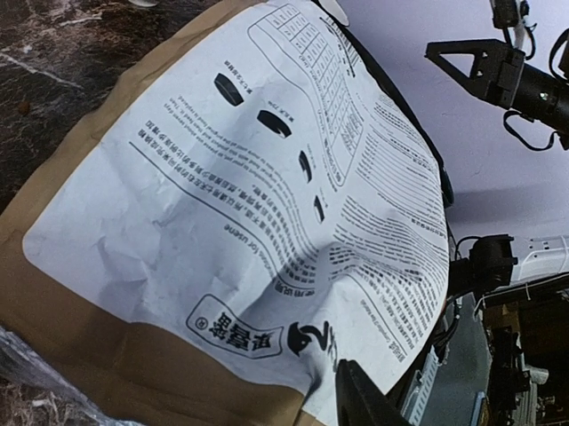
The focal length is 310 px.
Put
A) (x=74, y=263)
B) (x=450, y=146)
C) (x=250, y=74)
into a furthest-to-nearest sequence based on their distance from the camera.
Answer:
1. (x=450, y=146)
2. (x=250, y=74)
3. (x=74, y=263)

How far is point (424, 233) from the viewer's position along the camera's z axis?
210mm

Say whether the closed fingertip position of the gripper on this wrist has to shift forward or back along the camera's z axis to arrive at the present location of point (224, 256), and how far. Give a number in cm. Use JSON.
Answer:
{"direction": "forward", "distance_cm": 2.6}

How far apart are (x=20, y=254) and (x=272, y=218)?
0.107m

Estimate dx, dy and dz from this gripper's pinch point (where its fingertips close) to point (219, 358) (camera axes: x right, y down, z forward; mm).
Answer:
(-24, 0, 12)

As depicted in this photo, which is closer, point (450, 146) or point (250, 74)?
point (250, 74)

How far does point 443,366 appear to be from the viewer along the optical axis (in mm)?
443

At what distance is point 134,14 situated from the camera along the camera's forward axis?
0.765 feet

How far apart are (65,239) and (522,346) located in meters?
4.545

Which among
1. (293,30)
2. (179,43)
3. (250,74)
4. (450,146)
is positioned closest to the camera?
(179,43)

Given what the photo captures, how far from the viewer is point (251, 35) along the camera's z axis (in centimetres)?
14.4

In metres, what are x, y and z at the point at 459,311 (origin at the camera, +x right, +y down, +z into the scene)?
(0.368, 0.196, 0.521)

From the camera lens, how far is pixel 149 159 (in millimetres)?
117

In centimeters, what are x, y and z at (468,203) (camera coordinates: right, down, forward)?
(44.4, -2.4, 61.5)

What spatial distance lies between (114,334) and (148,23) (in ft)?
0.924

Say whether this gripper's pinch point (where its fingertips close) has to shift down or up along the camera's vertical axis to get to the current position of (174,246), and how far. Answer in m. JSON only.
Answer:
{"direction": "up", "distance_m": 0.041}

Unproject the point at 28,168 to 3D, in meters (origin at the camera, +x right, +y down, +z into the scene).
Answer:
(-0.156, -0.029, 0.146)

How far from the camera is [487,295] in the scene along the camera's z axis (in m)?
0.668

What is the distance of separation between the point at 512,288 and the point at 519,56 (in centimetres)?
65.6

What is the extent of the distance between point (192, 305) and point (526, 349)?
4.499 metres

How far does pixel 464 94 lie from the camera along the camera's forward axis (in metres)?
0.512

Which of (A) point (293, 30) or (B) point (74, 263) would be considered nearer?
(B) point (74, 263)

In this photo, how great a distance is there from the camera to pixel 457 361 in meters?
0.496

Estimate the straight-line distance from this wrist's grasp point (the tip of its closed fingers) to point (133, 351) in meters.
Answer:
0.058

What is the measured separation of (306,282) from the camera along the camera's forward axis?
0.133m

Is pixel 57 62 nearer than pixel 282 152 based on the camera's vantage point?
No

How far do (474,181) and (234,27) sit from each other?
0.645 m
